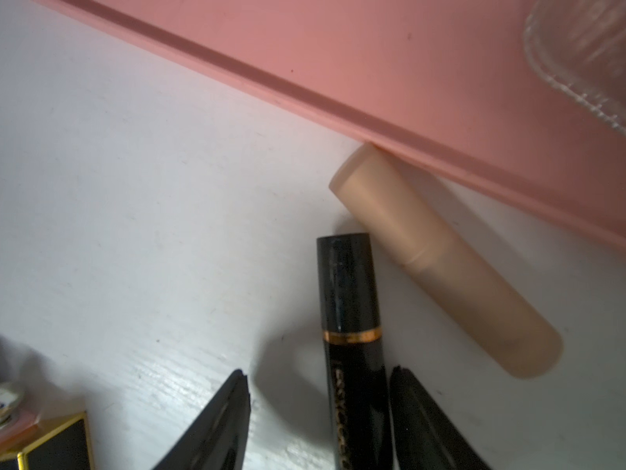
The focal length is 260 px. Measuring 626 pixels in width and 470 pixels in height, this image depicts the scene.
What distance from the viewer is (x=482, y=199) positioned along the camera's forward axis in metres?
0.095

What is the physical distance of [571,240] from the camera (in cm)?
9.2

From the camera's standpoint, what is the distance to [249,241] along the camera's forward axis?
105 mm

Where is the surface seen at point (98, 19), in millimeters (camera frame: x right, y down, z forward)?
(-91, -85, 112)

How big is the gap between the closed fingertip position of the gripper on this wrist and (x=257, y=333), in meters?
0.029

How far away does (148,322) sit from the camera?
108 mm

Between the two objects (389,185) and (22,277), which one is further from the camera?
(22,277)

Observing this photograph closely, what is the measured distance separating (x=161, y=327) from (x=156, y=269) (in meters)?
0.022

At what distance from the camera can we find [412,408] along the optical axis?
0.076 meters

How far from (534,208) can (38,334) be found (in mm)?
199

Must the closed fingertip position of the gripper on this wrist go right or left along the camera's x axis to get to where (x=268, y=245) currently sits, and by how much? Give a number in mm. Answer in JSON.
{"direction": "left", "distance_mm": 20}

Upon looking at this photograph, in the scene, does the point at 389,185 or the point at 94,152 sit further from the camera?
the point at 94,152

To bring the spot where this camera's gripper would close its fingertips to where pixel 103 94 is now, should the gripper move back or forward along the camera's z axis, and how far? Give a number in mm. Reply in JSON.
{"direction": "forward", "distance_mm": 18}

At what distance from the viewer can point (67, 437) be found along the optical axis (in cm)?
10.0

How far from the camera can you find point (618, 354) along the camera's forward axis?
0.291 ft

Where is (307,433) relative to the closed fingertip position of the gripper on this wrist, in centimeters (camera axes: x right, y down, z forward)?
(-0.4, 2.0, 0.5)

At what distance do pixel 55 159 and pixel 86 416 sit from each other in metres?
0.101

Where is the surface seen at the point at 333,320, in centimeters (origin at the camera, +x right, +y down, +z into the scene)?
(0.7, 2.6, 8.7)

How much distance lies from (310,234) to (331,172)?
0.024 m

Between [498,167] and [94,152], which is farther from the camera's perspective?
[94,152]

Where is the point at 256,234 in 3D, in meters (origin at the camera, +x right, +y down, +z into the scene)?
(-0.022, 0.000, 0.104)

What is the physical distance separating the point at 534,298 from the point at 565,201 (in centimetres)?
3.3

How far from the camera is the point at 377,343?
8.7cm

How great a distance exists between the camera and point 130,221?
4.33 inches

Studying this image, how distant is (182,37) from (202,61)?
0.014 m
